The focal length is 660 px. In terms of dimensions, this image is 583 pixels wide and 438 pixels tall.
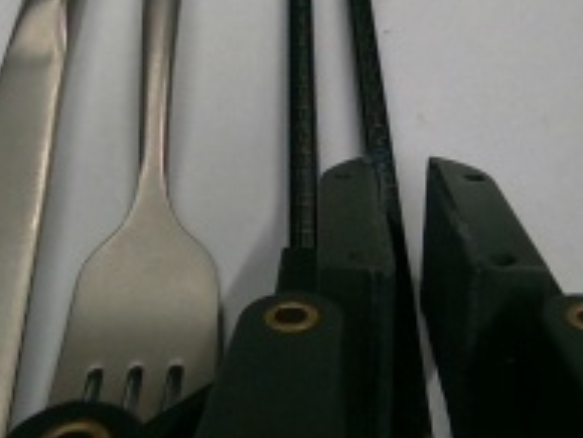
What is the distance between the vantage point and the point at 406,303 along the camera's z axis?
9.3 cm

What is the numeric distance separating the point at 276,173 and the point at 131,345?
39 millimetres

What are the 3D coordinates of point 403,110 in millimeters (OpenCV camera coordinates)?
(22, -21, 126)

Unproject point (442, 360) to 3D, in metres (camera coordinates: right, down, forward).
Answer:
(0.019, 0.018, 0.084)

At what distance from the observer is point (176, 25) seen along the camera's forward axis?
0.131m

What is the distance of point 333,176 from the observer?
9.6 cm

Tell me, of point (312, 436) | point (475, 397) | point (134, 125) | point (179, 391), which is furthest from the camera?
point (134, 125)

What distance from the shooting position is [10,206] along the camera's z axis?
0.114 m

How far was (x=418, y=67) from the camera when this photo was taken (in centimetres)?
13.1

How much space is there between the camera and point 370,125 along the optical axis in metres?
0.119

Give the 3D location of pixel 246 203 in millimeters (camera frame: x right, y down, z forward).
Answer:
(-8, -3, 118)

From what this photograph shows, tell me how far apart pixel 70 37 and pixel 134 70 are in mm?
14

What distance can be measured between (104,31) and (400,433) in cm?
9.6

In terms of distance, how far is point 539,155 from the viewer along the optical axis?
123 millimetres

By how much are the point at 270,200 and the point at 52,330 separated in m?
0.041

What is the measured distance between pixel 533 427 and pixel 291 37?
0.090 metres

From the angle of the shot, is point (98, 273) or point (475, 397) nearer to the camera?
point (475, 397)

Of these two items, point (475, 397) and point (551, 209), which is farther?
point (551, 209)

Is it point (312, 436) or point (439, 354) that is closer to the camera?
point (312, 436)

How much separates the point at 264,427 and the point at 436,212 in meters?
0.044

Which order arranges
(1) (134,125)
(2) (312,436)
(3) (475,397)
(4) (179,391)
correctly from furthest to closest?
(1) (134,125) → (4) (179,391) → (3) (475,397) → (2) (312,436)

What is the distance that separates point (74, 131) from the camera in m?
0.123

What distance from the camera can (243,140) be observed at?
0.123 metres
